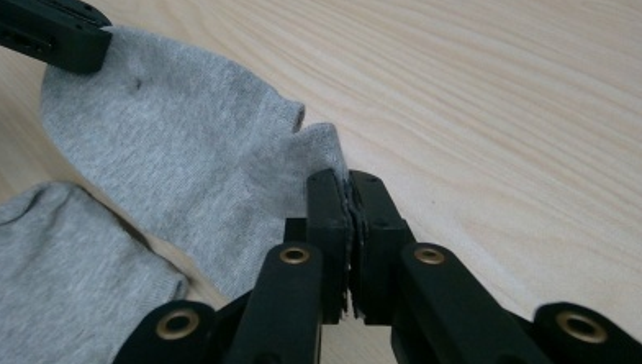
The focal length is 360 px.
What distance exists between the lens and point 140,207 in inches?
5.91

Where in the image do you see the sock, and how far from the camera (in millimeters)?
(176, 145), 154 millimeters

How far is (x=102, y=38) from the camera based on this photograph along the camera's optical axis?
0.470ft

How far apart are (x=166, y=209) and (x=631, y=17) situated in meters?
0.298

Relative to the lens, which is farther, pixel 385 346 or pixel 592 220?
pixel 592 220

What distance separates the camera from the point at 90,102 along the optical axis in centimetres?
15.5

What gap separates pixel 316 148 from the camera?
4.36 inches

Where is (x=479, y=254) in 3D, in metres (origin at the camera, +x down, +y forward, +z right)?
(0.032, 0.159, 0.070)

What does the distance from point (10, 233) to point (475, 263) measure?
21.3cm

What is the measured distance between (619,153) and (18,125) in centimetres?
32.9

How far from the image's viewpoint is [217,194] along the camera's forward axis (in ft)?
0.494

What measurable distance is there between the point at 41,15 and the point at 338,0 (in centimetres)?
17.7

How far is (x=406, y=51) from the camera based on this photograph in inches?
8.67

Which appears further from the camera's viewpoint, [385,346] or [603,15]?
[603,15]

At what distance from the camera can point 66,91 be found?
0.510 feet

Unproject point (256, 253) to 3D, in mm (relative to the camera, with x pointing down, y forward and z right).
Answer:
(27, 134, -25)

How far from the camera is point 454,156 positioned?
0.183m

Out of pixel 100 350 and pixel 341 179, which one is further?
pixel 100 350
